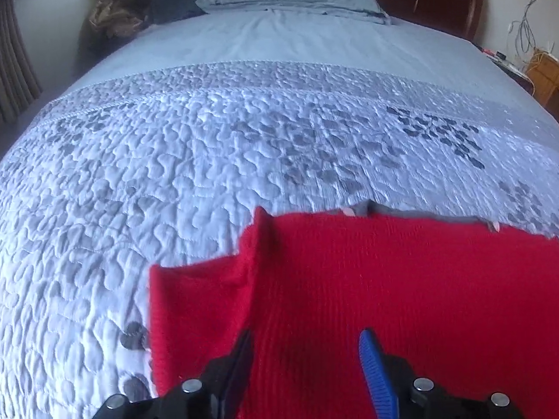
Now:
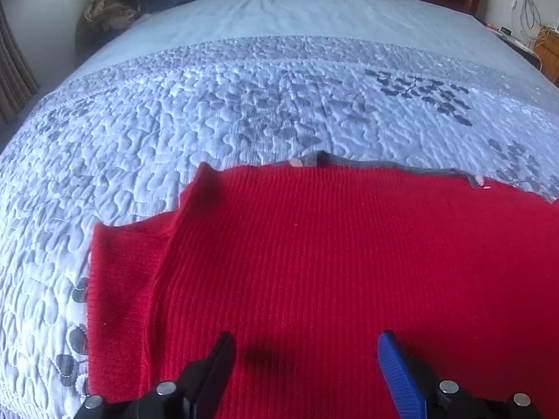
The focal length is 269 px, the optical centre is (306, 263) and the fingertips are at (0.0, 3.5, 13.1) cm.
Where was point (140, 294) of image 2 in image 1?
[220, 344]
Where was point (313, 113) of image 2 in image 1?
[349, 154]
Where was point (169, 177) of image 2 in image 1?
[217, 216]
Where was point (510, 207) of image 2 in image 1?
[520, 249]
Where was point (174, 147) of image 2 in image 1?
[216, 181]
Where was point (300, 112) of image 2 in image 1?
[336, 153]
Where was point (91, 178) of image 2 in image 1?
[121, 204]
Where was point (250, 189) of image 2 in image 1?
[311, 237]
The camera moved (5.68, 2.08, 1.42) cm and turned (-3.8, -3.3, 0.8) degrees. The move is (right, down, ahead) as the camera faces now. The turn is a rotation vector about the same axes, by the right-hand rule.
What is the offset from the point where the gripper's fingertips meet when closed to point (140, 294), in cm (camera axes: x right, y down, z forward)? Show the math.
In image 1: (220, 344)
Lens distortion: too large to triangulate
Depth ≈ 13.7 cm
Right of the camera ≈ -9.8 cm
Down from the camera ≈ 1.8 cm
Offset = (right, down, depth) − fingertips = (-9.8, 1.8, 13.7) − (0.0, 3.5, 13.1) = (-9.8, -1.7, 0.6) cm
If I closed now, would that point be between the fingertips? no
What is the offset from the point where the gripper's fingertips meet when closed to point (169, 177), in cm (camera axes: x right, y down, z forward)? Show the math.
In image 1: (217, 216)
Lens distortion: too large to triangulate
Depth ≈ 20.8 cm
Right of the camera ≈ -12.2 cm
Down from the camera ≈ -7.7 cm
Offset = (right, down, depth) − fingertips = (-12.2, -7.7, 20.8) − (0.0, 3.5, 13.1) = (-12.2, -11.2, 7.7) cm
If I closed now, would that point be between the fingertips? no
